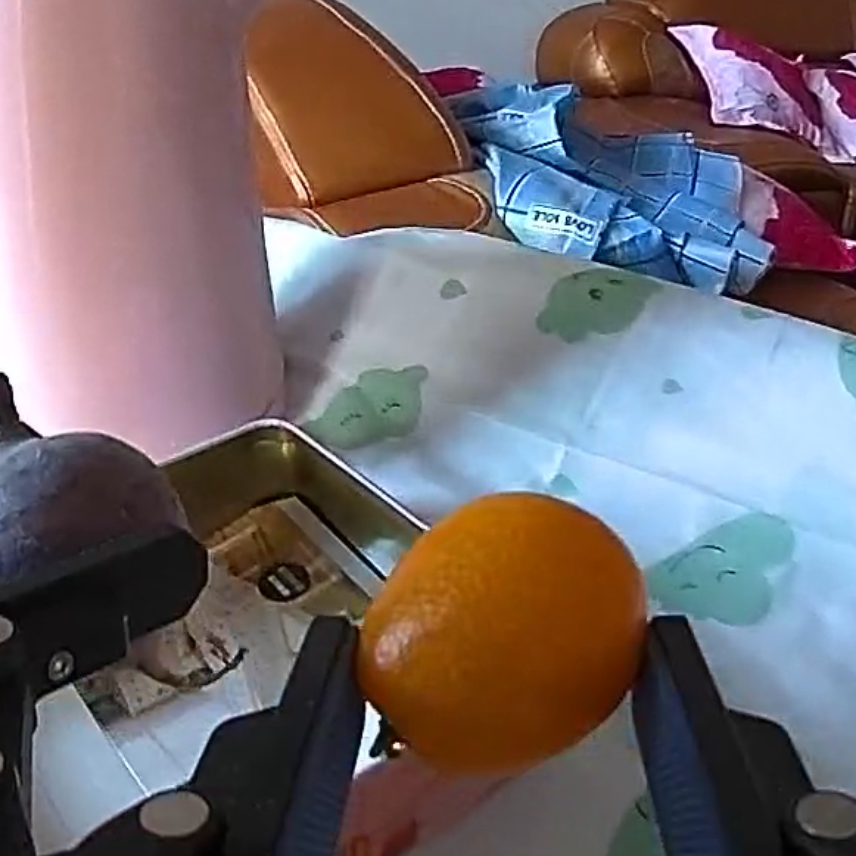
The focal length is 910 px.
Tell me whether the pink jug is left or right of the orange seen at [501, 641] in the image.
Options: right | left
left

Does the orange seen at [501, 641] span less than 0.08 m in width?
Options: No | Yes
Yes

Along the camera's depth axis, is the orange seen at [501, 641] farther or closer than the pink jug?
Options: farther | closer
closer

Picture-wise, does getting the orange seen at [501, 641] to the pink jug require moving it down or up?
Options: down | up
up

